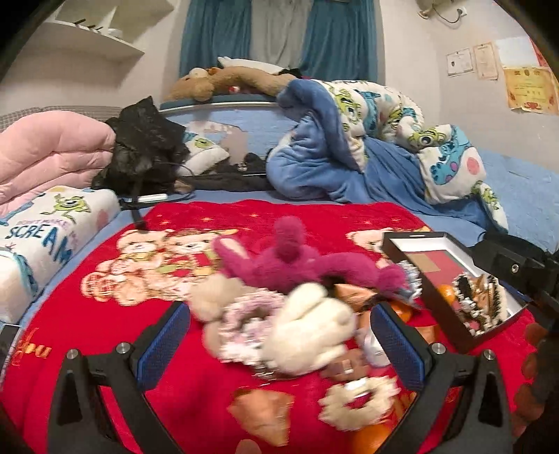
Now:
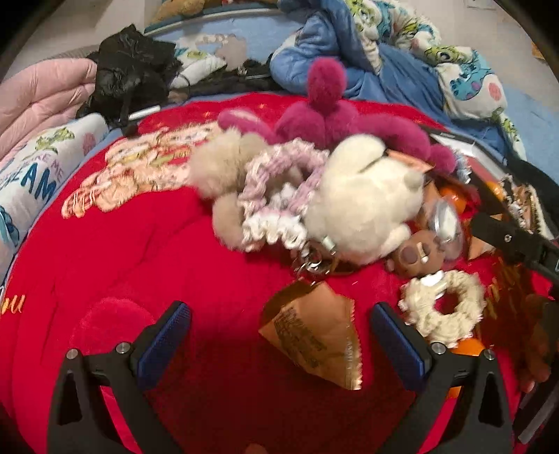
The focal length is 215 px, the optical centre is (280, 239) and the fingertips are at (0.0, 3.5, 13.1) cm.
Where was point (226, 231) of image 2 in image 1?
[210, 346]
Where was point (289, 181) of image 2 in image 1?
[255, 317]
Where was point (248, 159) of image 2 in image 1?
[229, 301]
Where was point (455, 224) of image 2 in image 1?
[379, 345]
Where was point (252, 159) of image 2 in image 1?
[230, 303]
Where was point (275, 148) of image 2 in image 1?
[246, 298]
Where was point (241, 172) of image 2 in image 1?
[224, 310]
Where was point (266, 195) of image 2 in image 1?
[240, 326]
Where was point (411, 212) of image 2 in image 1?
[343, 339]
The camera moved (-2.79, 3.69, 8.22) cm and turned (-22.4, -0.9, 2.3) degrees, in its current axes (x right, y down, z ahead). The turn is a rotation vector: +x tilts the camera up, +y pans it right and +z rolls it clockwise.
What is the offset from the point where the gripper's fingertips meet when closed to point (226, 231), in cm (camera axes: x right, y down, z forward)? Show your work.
Match in image 1: (210, 346)
Lens distortion: too large to triangulate
Estimated depth ≈ 14.4 cm
Right of the camera = (x − centre x) × depth / focal length = (226 − 280) × 14.4 / 215 = -3.6 cm
Down from the camera = (y − centre y) × depth / focal length = (231 − 239) × 14.4 / 215 = -0.5 cm
Offset = (right, down, depth) − fingertips = (-3.6, -0.5, 14.4) − (0.0, 3.5, 13.1) = (-3.6, -4.0, 1.3) cm
Between the fingers? no
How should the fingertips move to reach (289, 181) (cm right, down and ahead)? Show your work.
Match in image 1: (255, 317)
Lens distortion: too large to triangulate
Estimated depth ≈ 14.8 cm
Right of the camera = (x − centre x) × depth / focal length = (289 − 280) × 14.8 / 215 = 0.6 cm
Down from the camera = (y − centre y) × depth / focal length = (181 − 239) × 14.8 / 215 = -4.0 cm
Offset = (right, down, depth) − fingertips = (0.6, -4.0, 14.8) − (0.0, 3.5, 13.1) = (0.6, -7.5, 1.7) cm
Between the fingers? no
